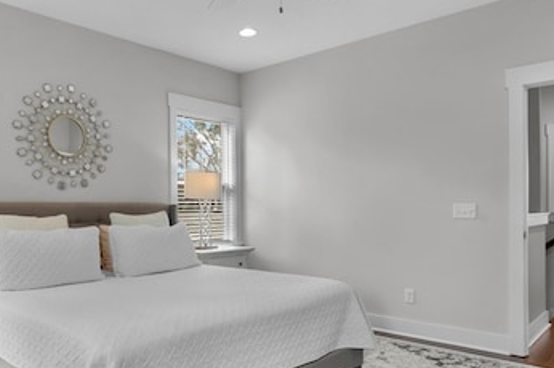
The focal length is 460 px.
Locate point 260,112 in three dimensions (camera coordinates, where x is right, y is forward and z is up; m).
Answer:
(-0.22, 5.25, 0.80)

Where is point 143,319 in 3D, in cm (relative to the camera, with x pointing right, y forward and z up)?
(-60, 194, -60)

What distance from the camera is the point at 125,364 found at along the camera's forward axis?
64.8 inches

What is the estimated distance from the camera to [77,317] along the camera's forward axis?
194 centimetres

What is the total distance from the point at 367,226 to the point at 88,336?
3.17 m

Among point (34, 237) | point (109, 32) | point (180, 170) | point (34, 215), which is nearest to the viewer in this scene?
point (34, 237)

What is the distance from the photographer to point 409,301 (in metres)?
4.20

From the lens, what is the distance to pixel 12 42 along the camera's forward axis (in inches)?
130

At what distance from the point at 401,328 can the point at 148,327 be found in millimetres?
2975

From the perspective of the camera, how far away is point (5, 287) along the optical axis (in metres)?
2.48

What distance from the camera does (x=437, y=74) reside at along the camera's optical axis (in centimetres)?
413

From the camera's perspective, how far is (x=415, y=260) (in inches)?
165

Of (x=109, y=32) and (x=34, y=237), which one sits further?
(x=109, y=32)

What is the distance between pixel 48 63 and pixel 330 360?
122 inches

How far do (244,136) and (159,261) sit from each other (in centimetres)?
241

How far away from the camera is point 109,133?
397 centimetres

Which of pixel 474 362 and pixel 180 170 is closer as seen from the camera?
pixel 474 362

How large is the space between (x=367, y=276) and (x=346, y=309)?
5.00ft

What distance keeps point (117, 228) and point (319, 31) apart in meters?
2.48

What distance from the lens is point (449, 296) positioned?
158 inches

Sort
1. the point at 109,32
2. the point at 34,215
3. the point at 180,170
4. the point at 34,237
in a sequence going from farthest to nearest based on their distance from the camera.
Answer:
the point at 180,170 > the point at 109,32 > the point at 34,215 > the point at 34,237

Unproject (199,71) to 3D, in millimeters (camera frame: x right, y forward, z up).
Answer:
(-866, 4936, 1217)

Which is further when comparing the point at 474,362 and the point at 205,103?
the point at 205,103
